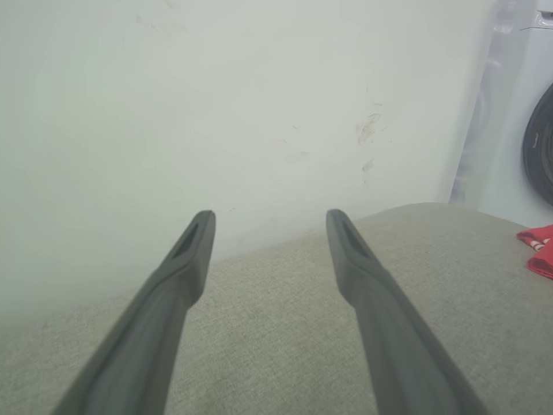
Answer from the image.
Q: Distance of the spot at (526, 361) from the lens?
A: 0.192 metres
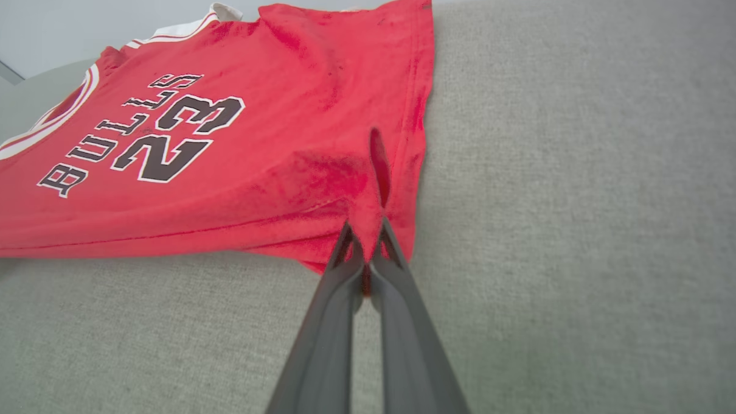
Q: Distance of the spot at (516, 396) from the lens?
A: 0.115 metres
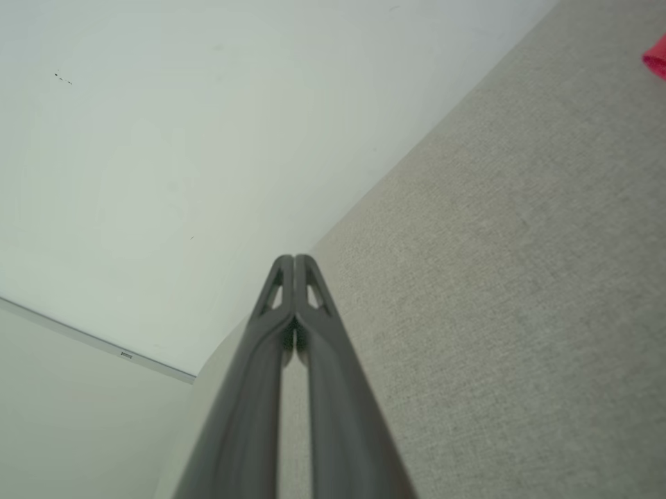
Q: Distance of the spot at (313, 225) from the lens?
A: 0.741 metres
